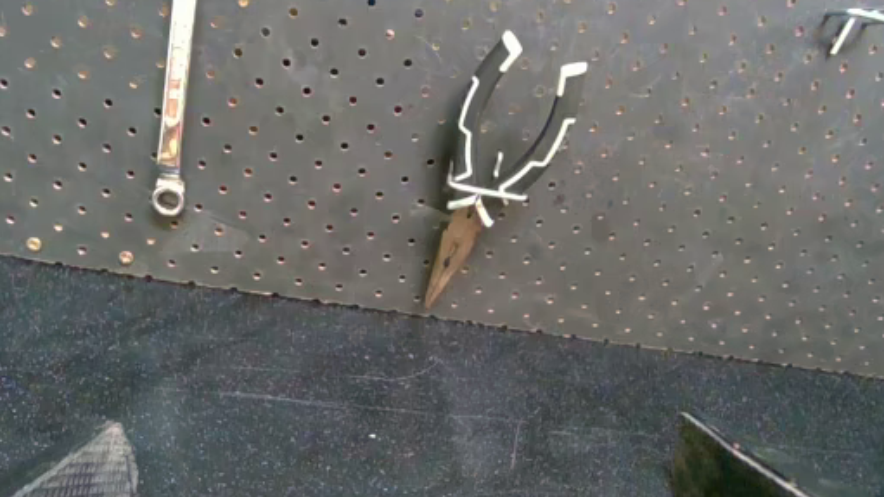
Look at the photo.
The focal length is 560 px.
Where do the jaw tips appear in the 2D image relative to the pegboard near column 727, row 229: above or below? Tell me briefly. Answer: In the 2D image, the jaw tips are below the pegboard near column 727, row 229.
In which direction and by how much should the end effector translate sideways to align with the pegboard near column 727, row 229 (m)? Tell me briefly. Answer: It comes to 0.21 m to the right.
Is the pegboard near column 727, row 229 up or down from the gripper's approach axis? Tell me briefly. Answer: Shift down.
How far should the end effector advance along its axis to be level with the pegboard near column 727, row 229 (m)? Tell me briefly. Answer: Around 0.28 m to go.
